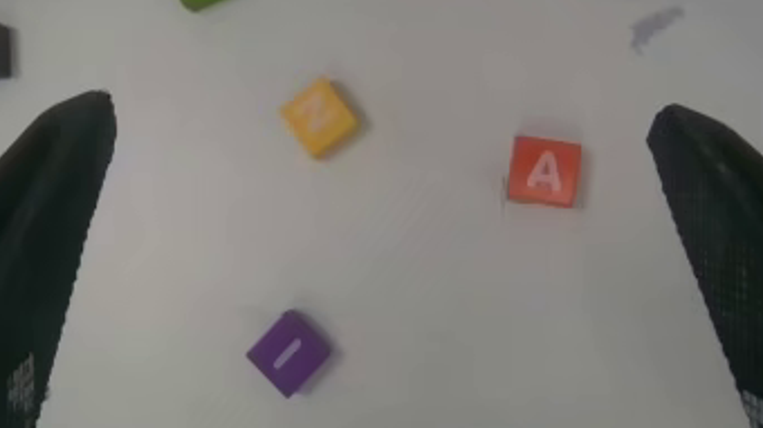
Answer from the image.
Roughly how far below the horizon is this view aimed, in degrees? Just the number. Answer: 83
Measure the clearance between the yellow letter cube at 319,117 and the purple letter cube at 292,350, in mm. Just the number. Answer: 75
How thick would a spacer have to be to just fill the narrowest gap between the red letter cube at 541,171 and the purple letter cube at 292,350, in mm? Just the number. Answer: 111
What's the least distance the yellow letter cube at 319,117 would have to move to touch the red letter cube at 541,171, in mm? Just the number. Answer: 74
